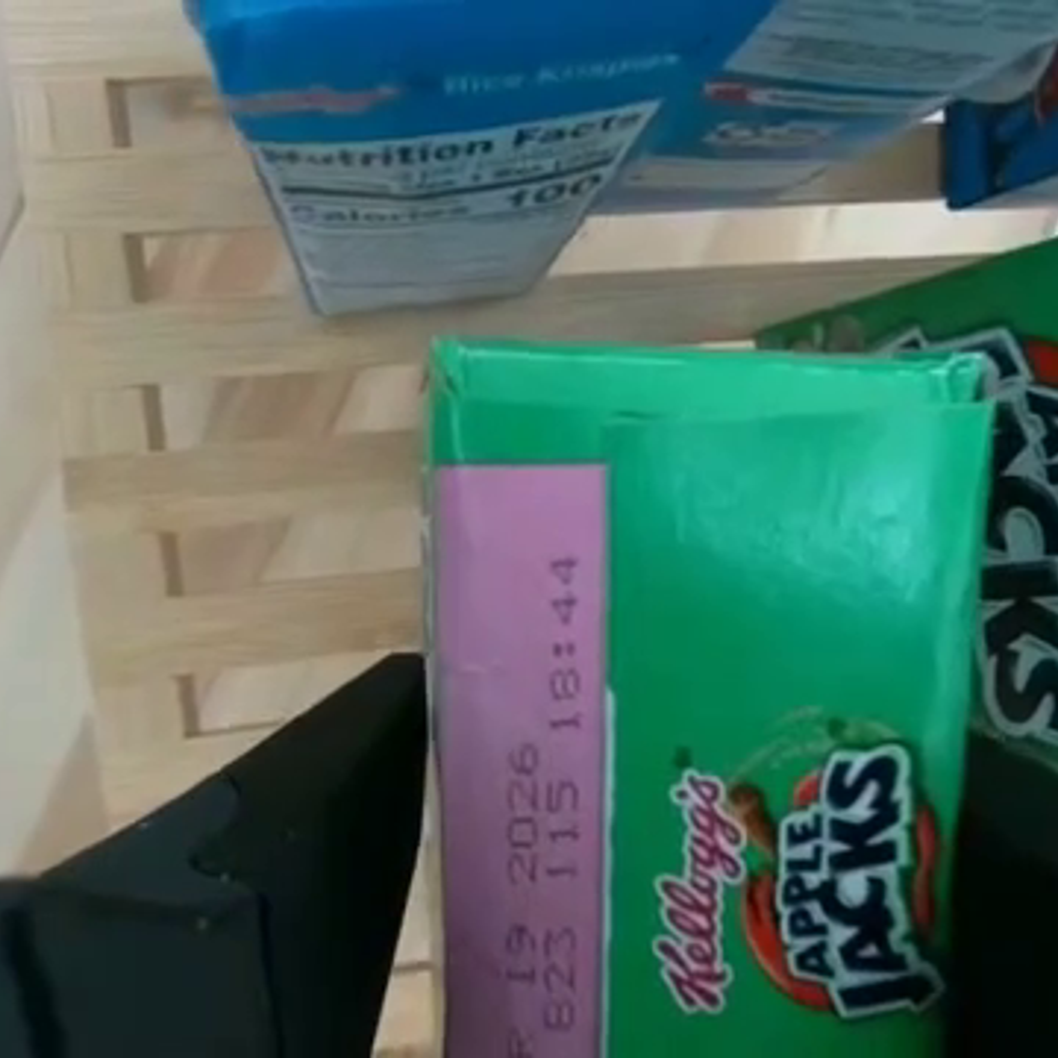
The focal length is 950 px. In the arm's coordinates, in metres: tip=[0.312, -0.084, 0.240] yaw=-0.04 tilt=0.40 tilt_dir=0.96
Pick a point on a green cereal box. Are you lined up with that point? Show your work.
Green cereal box: at (703, 509)
Where the gripper would land: (609, 695)
Offset right in the picture ≈ -0.006 m (as if seen from straight overhead; perspective puts the point's pixel right of the landing spot)
Offset up in the picture ≈ 0.021 m
Picture right, in the arm's axes = (cos(yaw), sin(yaw)) = (cos(-0.04), sin(-0.04)) = (0.999, -0.040)
Picture up, in the arm's axes = (-sin(yaw), cos(yaw)) = (0.040, 0.999)
Move = offset right * picture right + offset up * picture up = -0.006 * (0.999, -0.040) + 0.021 * (0.040, 0.999) = (-0.005, 0.021) m
Goal = tip + move = (0.312, -0.084) + (-0.005, 0.021) = (0.307, -0.063) m
Length of the move = sqrt((-0.005)^2 + 0.021^2) = 0.022 m
Lined up (within 0.02 m)? 0.022 >= 0.02, so no
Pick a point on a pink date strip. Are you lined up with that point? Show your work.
Pink date strip: at (521, 545)
Where the gripper would land: (609, 695)
Offset right in the picture ≈ -0.019 m
Offset up in the picture ≈ 0.018 m
Picture right, in the arm's axes = (cos(yaw), sin(yaw)) = (cos(-0.04), sin(-0.04)) = (0.999, -0.040)
Picture up, in the arm's axes = (-sin(yaw), cos(yaw)) = (0.040, 0.999)
Move = offset right * picture right + offset up * picture up = -0.019 * (0.999, -0.040) + 0.018 * (0.040, 0.999) = (-0.018, 0.019) m
Goal = tip + move = (0.312, -0.084) + (-0.018, 0.019) = (0.294, -0.065) m
Length of the move = sqrt((-0.018)^2 + 0.019^2) = 0.026 m
Lined up (within 0.02 m)? 0.026 >= 0.02, so no
